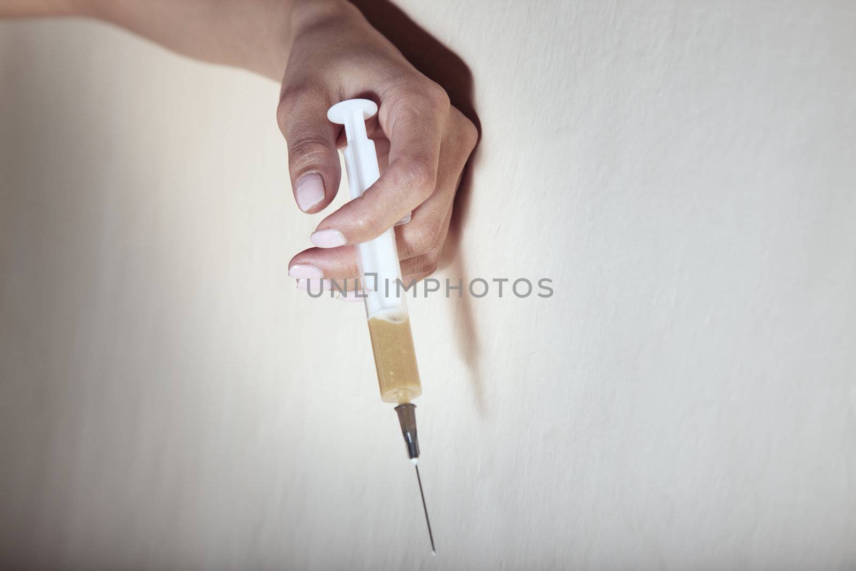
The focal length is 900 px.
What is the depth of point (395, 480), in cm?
40.6
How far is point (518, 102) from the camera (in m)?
0.340
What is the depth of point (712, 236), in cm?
26.0
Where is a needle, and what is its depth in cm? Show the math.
Pixel: (426, 510)
Opposite edges: (414, 459), (435, 556)
Size in the image = √((435 − 414)² + (556 − 459)²) = 99 px
Physical size ≈ 3.4 cm
Distance = focal length × physical size / size in the image = 900 × 3.4 / 99 = 30.9 cm
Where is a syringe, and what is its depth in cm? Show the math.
Pixel: (382, 284)
Opposite edges: (351, 99), (433, 552)
Size in the image = √((433 − 351)² + (552 − 99)²) = 460 px
Physical size ≈ 16.7 cm
Distance = focal length × physical size / size in the image = 900 × 16.7 / 460 = 32.7 cm
